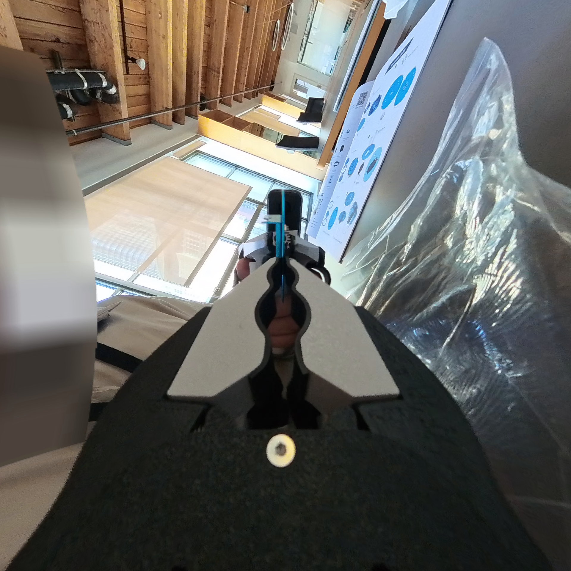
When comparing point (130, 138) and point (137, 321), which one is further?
point (130, 138)

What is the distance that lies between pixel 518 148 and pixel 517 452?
0.12 m

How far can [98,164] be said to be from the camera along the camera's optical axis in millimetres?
2828

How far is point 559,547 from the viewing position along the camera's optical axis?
2.26 inches

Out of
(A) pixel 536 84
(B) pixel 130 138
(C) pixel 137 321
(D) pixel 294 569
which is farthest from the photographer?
(B) pixel 130 138

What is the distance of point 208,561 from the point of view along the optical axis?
0.121 feet

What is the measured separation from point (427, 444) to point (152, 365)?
0.07 meters

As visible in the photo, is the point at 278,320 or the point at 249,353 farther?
the point at 278,320

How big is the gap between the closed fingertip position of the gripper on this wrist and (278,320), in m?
0.12

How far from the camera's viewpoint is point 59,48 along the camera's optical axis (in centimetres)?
240.2

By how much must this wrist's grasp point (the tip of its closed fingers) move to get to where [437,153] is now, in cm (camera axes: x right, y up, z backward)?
(10.3, 7.3, -0.9)

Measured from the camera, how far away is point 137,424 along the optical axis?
58 mm

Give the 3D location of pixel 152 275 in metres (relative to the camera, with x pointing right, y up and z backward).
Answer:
(-1.174, 0.088, -2.108)

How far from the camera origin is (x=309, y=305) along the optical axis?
0.10m

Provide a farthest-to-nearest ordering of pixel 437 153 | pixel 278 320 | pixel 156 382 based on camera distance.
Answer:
pixel 278 320 → pixel 437 153 → pixel 156 382

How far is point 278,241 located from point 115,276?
8.231 feet

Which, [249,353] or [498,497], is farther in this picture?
[249,353]

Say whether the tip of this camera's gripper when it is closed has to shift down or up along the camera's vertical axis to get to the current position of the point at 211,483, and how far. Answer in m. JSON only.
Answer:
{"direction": "down", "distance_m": 0.052}

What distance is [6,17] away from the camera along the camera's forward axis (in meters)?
1.69

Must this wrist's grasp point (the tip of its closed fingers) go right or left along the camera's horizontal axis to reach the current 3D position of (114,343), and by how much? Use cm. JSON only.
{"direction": "left", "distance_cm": 19.8}

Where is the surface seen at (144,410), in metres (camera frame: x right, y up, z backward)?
(-0.036, -0.032, -0.061)

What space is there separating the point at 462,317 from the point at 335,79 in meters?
2.41

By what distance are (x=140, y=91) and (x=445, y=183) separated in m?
5.11

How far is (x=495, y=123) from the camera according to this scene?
12.0cm

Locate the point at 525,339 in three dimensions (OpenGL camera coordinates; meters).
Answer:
(0.078, -0.018, -0.078)

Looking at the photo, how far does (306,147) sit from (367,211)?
1376 millimetres

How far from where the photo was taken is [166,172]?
326.4cm
